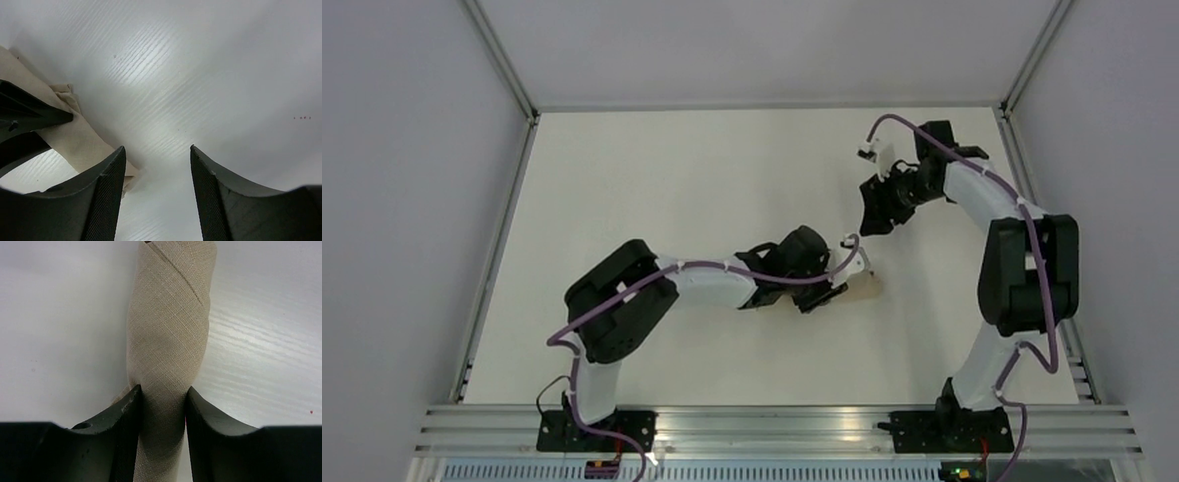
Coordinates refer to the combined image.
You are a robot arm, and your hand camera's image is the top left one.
the napkin at 75,135 offset from the fingertips along pointing direction	5.9 cm
required lateral move for the napkin at 75,135	left
